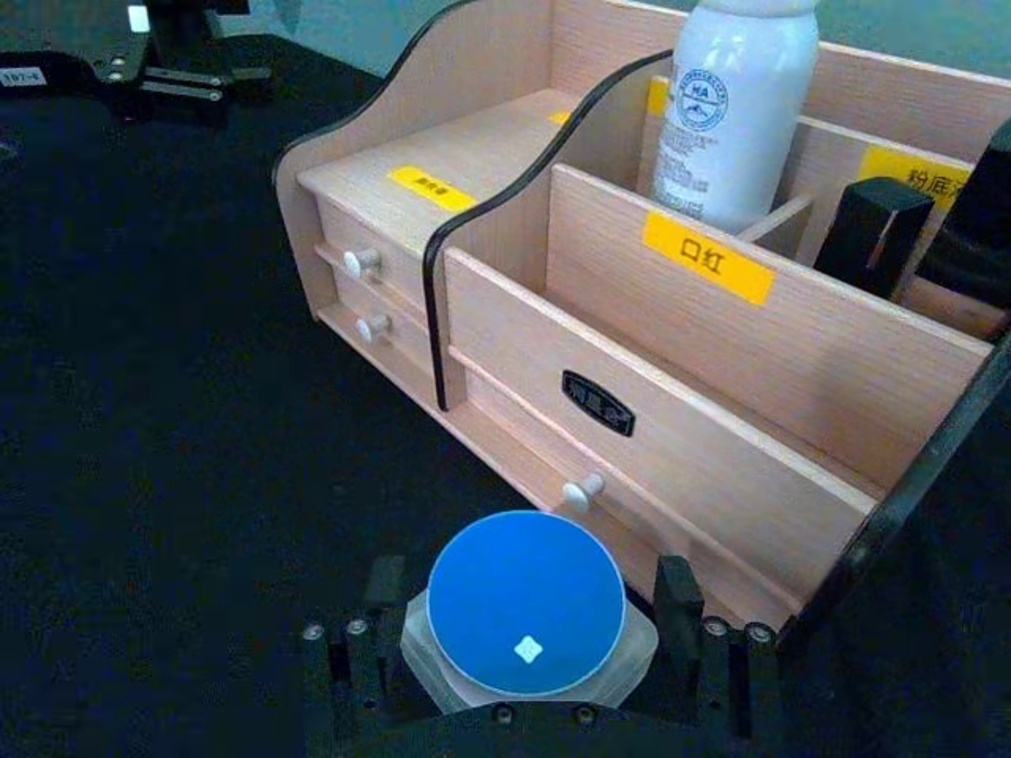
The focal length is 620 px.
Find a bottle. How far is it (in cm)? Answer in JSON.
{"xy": [746, 56], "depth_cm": 18.4}
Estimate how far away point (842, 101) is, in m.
0.258
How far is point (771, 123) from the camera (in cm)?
19.7
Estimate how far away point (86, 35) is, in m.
0.292
